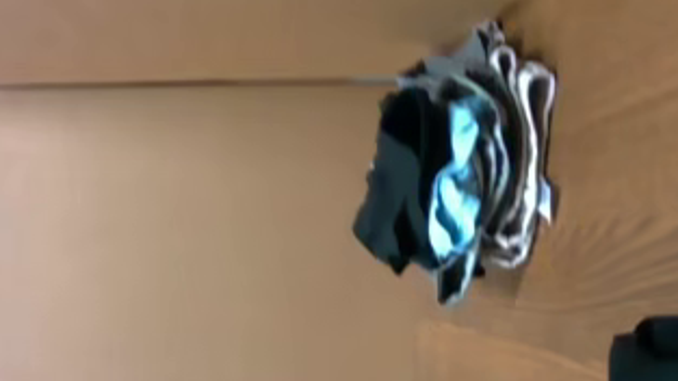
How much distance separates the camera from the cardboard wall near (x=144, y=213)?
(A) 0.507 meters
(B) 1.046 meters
(B)
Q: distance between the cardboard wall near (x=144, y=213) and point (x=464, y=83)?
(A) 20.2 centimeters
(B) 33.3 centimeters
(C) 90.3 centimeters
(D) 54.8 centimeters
(D)
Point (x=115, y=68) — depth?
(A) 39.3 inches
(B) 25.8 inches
(A)
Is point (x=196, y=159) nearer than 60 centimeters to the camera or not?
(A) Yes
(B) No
(B)
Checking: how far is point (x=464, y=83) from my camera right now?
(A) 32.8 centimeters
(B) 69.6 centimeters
(B)
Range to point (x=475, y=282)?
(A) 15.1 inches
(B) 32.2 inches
(B)
